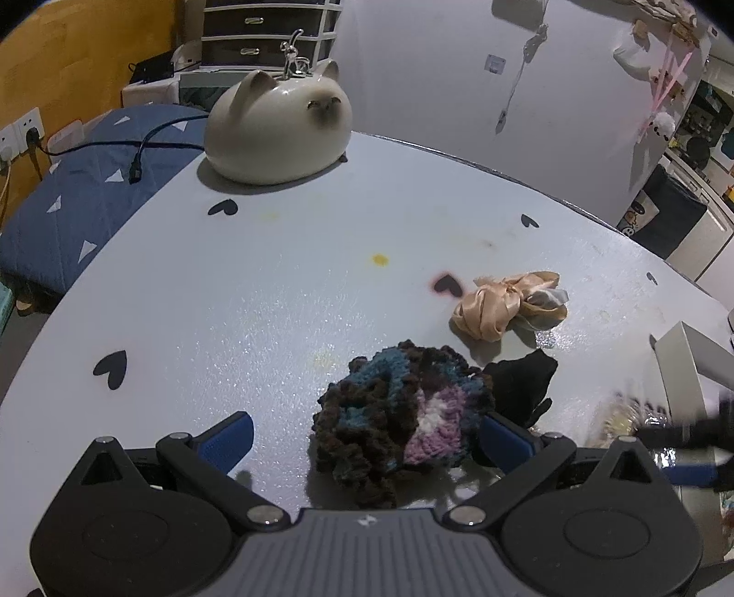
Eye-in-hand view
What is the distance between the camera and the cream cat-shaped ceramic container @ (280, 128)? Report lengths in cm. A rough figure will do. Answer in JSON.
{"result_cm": 27}
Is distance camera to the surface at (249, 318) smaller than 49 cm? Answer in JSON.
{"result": true}
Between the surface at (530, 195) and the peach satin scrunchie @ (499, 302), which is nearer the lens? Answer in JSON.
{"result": "peach satin scrunchie @ (499, 302)"}
